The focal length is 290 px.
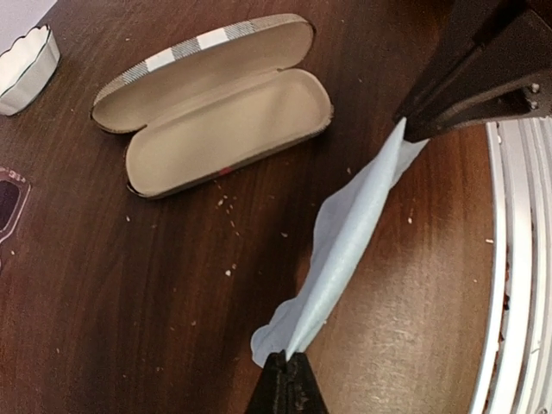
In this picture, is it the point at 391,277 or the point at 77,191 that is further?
the point at 77,191

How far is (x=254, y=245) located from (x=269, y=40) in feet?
0.436

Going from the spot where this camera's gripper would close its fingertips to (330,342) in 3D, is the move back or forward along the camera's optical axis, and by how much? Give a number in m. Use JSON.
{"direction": "forward", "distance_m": 0.075}

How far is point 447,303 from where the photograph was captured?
0.555ft

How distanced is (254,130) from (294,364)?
0.162 metres

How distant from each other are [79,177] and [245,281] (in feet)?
0.583

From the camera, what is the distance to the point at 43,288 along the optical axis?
7.33 inches

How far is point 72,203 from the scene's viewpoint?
20.7 centimetres

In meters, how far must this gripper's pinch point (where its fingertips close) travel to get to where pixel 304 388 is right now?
0.026

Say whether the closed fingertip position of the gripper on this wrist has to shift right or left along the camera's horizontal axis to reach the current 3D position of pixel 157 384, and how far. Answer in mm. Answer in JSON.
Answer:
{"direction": "left", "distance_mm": 88}

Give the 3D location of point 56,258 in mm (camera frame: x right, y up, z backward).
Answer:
(-194, -36, -194)

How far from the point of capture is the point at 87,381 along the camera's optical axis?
0.164m

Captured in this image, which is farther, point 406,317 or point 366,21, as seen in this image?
point 366,21

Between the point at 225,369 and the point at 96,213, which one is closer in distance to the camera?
the point at 225,369

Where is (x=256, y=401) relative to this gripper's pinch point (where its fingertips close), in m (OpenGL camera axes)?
(-0.008, 0.006, 0.030)

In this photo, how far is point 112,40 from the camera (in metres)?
0.270

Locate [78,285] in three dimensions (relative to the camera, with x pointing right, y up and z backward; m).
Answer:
(-0.162, -0.055, -0.186)

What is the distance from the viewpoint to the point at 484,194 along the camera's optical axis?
189mm

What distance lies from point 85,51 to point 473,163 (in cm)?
44.5

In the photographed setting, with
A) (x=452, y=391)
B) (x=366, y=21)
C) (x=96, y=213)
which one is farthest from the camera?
(x=366, y=21)

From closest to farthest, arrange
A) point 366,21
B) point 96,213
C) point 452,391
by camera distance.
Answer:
point 452,391
point 96,213
point 366,21

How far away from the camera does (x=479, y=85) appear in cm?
7.9

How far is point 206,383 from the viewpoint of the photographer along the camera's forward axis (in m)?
0.163

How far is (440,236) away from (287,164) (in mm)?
120

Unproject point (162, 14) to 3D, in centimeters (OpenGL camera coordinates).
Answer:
(-14.8, 24.6, -27.5)

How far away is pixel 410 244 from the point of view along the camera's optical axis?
0.182 m

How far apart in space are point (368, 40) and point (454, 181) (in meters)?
0.159
